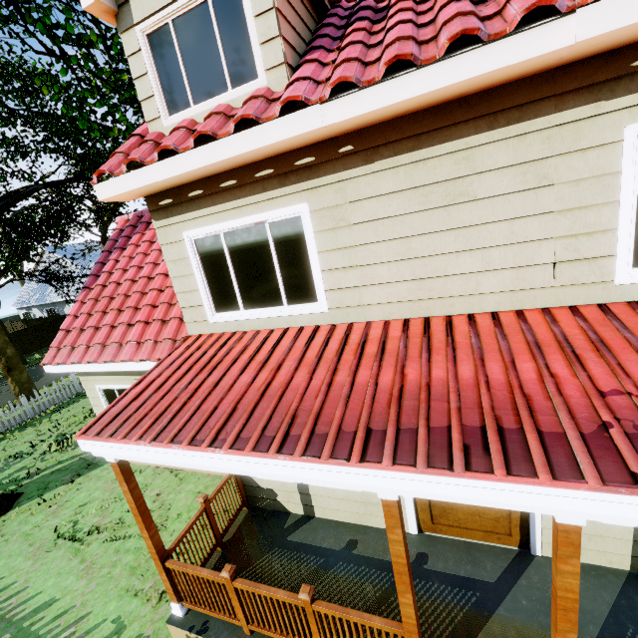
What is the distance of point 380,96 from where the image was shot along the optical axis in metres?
2.87

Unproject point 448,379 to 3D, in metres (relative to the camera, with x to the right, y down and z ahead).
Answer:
(1.15, 0.54, 2.85)

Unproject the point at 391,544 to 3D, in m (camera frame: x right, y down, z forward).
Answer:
(0.62, 1.93, 2.73)

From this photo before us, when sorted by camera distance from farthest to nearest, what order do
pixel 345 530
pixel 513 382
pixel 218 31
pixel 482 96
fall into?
pixel 345 530
pixel 218 31
pixel 482 96
pixel 513 382

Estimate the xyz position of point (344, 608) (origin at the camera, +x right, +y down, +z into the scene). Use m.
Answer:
(0.27, 3.06, 3.37)

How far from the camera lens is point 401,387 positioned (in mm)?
2902

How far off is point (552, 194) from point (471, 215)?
0.72 m

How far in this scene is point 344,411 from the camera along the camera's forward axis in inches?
112

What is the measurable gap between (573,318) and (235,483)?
5.72 metres

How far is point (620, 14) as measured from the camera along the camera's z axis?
87.5 inches

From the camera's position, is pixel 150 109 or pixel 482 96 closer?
pixel 482 96

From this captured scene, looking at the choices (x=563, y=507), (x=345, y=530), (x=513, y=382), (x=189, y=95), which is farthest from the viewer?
(x=345, y=530)

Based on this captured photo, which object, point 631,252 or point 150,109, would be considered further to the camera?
point 150,109

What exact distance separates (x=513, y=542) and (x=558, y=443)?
3.55m

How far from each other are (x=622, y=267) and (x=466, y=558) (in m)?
4.20

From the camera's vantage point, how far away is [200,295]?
4.91 m

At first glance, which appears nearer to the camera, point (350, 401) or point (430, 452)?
point (430, 452)

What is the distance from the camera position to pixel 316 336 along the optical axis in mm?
4125

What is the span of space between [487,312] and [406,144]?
2026 millimetres

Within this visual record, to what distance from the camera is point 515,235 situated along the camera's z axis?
3.27 meters

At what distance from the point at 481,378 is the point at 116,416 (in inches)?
155

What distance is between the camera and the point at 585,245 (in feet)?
10.2

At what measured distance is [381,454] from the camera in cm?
237
